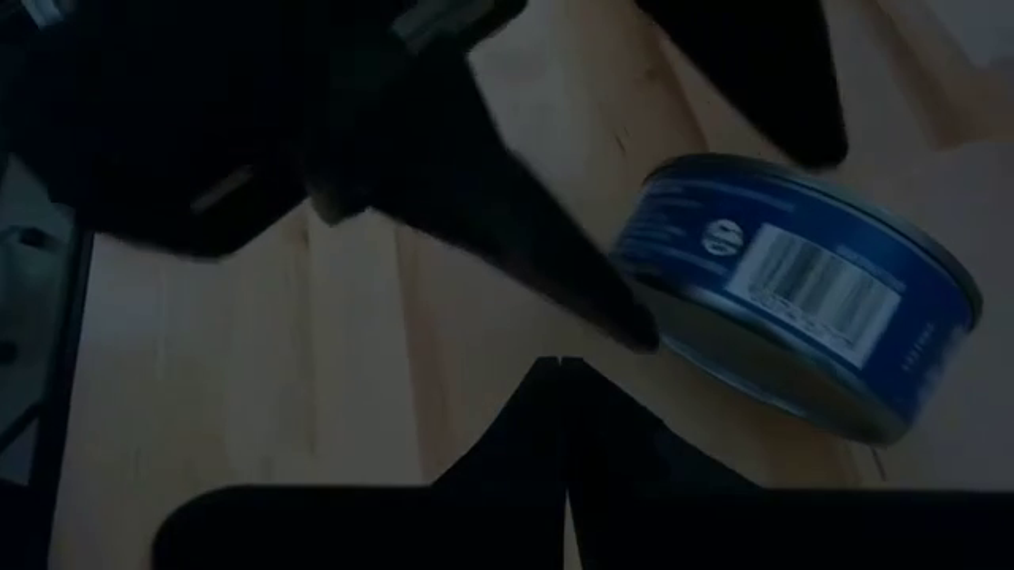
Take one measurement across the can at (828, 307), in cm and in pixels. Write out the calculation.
Actual size ≈ 7.0 cm
Opposite edges: (636, 211), (943, 365)
Apparent size = √((943 − 636)² + (365 − 211)²) = 343 px
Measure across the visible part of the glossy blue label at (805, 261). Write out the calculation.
Actual size ≈ 2.7 cm
Opposite edges: (772, 325), (838, 202)
Apparent size = √((838 − 772)² + (325 − 202)²) = 140 px
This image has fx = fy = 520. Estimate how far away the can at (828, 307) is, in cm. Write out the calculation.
Distance from the camera = focal length × actual size / apparent size = 520 × 7.0 / 343 = 10.6 cm
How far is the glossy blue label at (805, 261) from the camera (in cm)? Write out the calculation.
Distance from the camera = focal length × actual size / apparent size = 520 × 2.7 / 140 = 10.0 cm
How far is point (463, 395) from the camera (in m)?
0.200
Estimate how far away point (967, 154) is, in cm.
17.3
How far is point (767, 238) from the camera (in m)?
0.099
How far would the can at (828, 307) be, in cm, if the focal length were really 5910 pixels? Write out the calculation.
Distance from the camera = focal length × actual size / apparent size = 5910 × 7.0 / 343 = 120.6 cm
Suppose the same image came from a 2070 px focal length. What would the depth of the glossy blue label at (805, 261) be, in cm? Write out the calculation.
Distance from the camera = focal length × actual size / apparent size = 2070 × 2.7 / 140 = 39.9 cm
